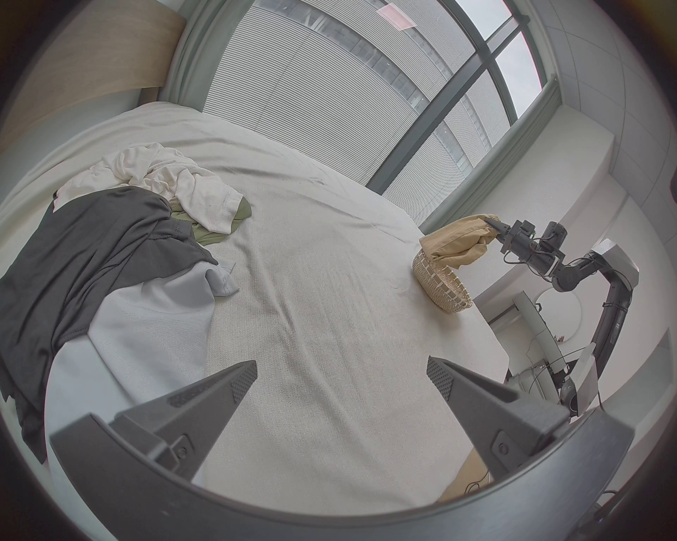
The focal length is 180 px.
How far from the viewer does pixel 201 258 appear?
7.50 inches

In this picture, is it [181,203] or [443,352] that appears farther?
[443,352]

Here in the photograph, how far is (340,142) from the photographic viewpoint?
1.11 metres

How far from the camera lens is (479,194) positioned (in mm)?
1495

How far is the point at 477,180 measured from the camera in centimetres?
138.3

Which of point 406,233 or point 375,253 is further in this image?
point 406,233

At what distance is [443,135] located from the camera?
110.7 cm

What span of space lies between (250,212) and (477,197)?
6.921ft

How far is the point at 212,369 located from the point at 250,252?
0.620ft

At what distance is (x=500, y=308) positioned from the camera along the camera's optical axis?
5.687 ft

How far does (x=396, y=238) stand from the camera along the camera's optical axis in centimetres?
78.7

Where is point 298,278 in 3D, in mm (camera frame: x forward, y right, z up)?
(309, -67, -13)

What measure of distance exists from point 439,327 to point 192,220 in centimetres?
61.7

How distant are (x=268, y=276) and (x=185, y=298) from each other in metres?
0.13

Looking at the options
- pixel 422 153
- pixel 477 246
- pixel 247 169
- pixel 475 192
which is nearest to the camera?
pixel 477 246

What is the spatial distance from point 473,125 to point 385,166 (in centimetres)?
89.6

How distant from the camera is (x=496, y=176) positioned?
1.35m

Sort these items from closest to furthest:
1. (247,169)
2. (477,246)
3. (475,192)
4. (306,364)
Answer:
(306,364) < (477,246) < (247,169) < (475,192)

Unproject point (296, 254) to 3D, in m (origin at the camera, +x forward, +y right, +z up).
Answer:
(0.344, -0.079, 0.032)

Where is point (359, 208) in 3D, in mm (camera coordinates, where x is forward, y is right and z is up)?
(760, 96, 270)

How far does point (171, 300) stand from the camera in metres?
0.15

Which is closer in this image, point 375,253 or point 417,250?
point 375,253

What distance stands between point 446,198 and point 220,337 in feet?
6.66
